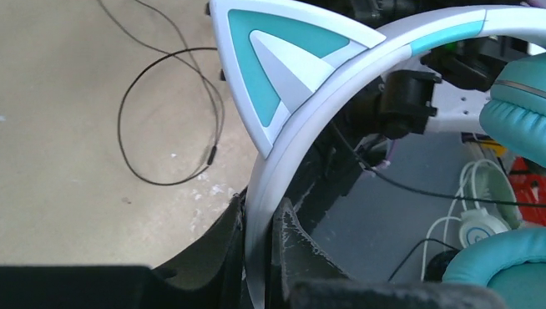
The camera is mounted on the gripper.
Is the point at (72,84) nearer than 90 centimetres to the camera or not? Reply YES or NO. YES.
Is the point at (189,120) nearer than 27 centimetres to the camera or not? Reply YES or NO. NO.
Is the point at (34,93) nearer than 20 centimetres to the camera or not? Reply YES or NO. NO.
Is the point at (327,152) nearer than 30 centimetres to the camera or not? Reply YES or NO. NO.
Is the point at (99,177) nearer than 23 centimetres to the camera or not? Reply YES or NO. NO.
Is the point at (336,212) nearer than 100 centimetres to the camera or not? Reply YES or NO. YES.
